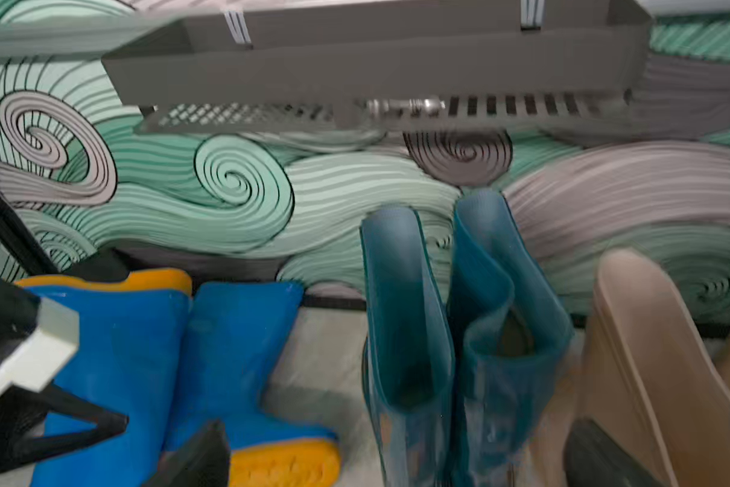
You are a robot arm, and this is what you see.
The blue boot seen at (286, 457) is not as close as the dark teal boot seen at (399, 276) to which side edge of the photo, left or right? right
If a pointer moved straight across the picture from left to right, would it pass the blue boot seen at (286, 457) before the dark teal boot seen at (399, 276)? yes
